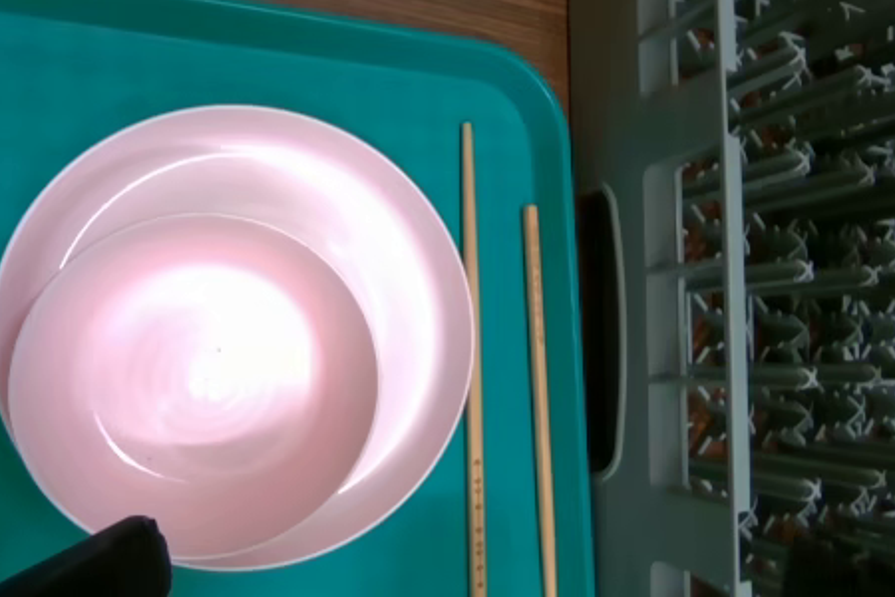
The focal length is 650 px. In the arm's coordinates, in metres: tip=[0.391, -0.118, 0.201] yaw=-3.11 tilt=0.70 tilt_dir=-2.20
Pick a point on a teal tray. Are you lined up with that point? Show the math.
Teal tray: at (8, 60)
Spot straight below the gripper: (256, 434)
Gap right in the image ≈ -0.095 m
Gap up in the image ≈ 0.143 m
Image right, in the arm's axes = (cos(yaw), sin(yaw)) = (cos(-3.11), sin(-3.11)) = (-1.000, -0.032)
Image up, in the arm's axes = (-sin(yaw), cos(yaw)) = (0.032, -1.000)
Move = gap right × image right + gap up × image up = -0.095 × (-1.000, -0.032) + 0.143 × (0.032, -1.000) = (0.100, -0.140) m
Goal = tip + move = (0.391, -0.118) + (0.100, -0.140) = (0.491, -0.258) m
Distance to move = √(0.100² + (-0.140)²) = 0.172 m
Lined up (within 0.02 m)? 0.172 ≥ 0.02, so no
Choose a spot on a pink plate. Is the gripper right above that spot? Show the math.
Pink plate: at (193, 385)
Spot straight below the gripper: (256, 434)
Gap right in the image ≈ -0.025 m
Gap up in the image ≈ 0.021 m
Image right, in the arm's axes = (cos(yaw), sin(yaw)) = (cos(-3.11), sin(-3.11)) = (-1.000, -0.032)
Image up, in the arm's axes = (-sin(yaw), cos(yaw)) = (0.032, -1.000)
Move = gap right × image right + gap up × image up = -0.025 × (-1.000, -0.032) + 0.021 × (0.032, -1.000) = (0.026, -0.020) m
Goal = tip + move = (0.391, -0.118) + (0.026, -0.020) = (0.417, -0.138) m
Distance to move = √(0.026² + (-0.020)²) = 0.033 m
Lined up (within 0.02 m)? 0.033 ≥ 0.02, so no
